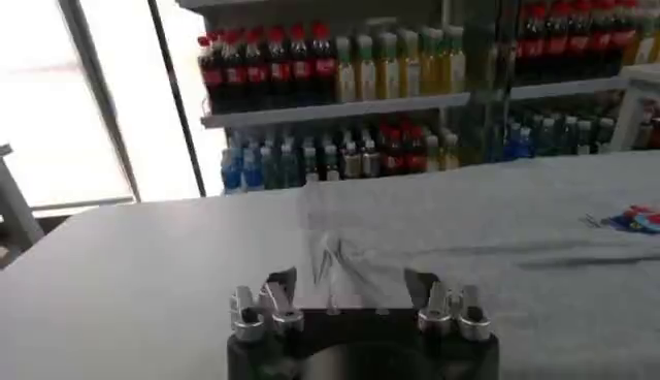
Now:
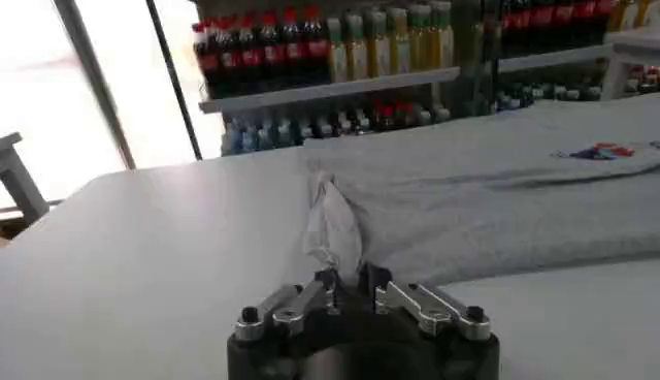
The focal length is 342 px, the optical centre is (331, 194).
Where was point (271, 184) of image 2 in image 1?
[271, 235]
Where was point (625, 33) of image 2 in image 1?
[641, 67]
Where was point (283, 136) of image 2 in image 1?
[285, 156]
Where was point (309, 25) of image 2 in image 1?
[318, 43]
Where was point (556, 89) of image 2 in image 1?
[567, 119]
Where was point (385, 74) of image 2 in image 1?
[393, 97]
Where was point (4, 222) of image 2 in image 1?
out of view
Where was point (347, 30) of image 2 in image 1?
[356, 50]
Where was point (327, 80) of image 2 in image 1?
[333, 99]
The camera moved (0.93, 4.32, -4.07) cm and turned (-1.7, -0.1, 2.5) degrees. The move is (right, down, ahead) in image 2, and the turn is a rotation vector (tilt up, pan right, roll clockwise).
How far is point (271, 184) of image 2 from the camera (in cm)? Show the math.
Same point in image 1: (271, 235)
Lens distortion: small
Without the rotation = (271, 235) rotated by (1.7, 0.1, -2.5) degrees = (273, 227)
Shift in y = 227 − 184 = 43 px
Pixels from centre = 227 − 194 = 33 px
Depth = (focal length × move down − pixels from centre × move ahead) ÷ shift = (342 × 4.32 − 33 × (-4.07)) ÷ 43 = (1477.44 − (-134.31)) ÷ 43 = 1611.75 ÷ 43 = 37.5 cm
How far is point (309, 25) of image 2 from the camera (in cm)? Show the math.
Same point in image 1: (318, 43)
Lens distortion: small
Without the rotation = (318, 43) rotated by (1.7, 0.1, -2.5) degrees = (312, 31)
Shift in y = 31 − 25 = 6 px, too small to triangulate
Estimated depth ≈ 108.9 cm
